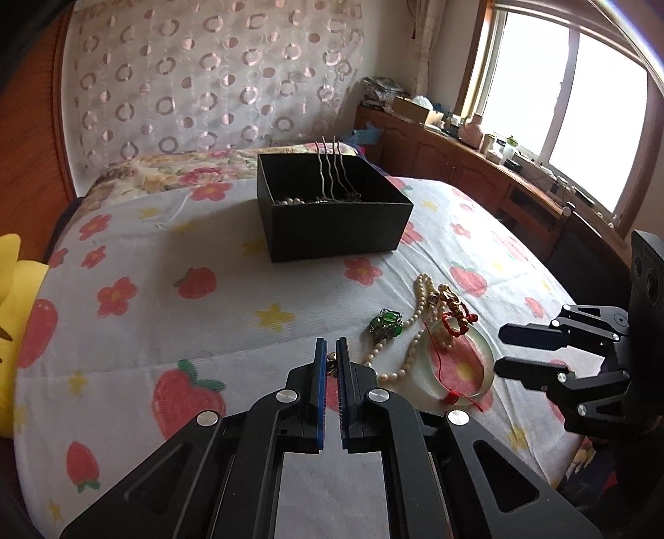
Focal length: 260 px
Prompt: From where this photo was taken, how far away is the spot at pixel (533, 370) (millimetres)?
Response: 116 millimetres

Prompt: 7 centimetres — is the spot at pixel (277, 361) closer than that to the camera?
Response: no

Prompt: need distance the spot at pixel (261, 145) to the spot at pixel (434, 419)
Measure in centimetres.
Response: 216.5 centimetres

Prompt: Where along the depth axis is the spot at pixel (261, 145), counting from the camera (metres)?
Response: 1.802 metres

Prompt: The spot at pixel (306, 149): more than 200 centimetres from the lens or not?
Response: no

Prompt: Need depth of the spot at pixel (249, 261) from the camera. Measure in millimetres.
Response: 212 millimetres

